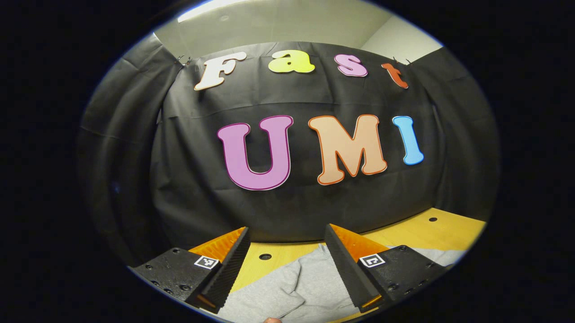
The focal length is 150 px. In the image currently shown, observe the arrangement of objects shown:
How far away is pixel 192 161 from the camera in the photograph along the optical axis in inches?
21.06

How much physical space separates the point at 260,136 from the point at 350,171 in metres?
0.393

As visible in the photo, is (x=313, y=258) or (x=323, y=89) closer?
(x=313, y=258)

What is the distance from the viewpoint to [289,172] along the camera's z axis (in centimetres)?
54.4

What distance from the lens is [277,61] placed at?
59.9 cm

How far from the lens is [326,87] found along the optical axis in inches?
23.74

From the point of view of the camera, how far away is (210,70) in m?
0.587

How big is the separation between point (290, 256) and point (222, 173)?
488mm

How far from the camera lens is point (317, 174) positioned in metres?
0.549

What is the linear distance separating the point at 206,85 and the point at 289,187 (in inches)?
28.65

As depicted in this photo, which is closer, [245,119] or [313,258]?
[313,258]

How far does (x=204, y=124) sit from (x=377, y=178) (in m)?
0.819

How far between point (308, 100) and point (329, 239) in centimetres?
61.3

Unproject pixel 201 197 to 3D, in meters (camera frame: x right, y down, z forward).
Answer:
(-0.380, 0.166, 0.538)

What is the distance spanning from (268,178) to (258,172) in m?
0.046

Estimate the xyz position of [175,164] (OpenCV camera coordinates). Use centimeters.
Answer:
(-51.4, 0.2, 51.6)

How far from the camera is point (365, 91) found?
24.19 inches

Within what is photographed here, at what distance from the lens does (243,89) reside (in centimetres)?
56.9

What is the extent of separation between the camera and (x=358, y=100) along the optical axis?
0.604m

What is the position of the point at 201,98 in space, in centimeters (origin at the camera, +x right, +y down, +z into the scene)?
(-44.0, -37.6, 56.3)
